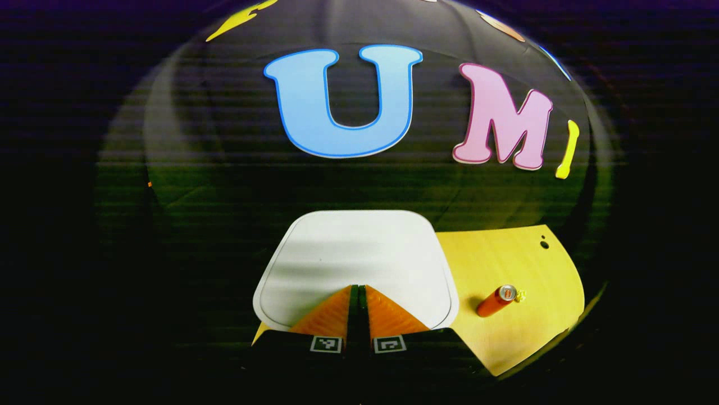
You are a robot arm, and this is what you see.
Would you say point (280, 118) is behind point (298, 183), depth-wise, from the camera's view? Nope.
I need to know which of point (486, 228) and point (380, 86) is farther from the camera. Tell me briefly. Point (486, 228) is farther.
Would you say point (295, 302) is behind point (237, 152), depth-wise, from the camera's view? Nope.
